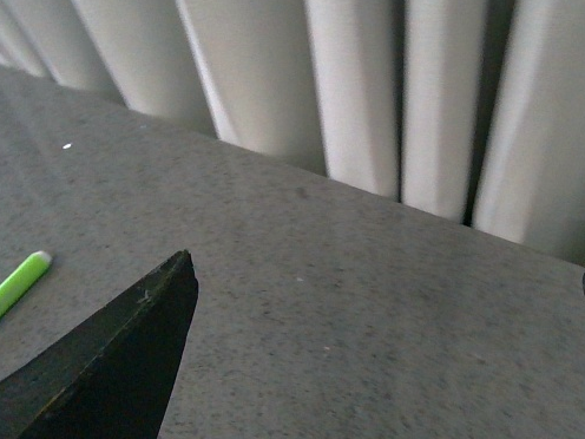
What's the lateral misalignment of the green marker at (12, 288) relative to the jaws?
left: 256 millimetres

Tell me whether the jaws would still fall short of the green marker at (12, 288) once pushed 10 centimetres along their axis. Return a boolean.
true

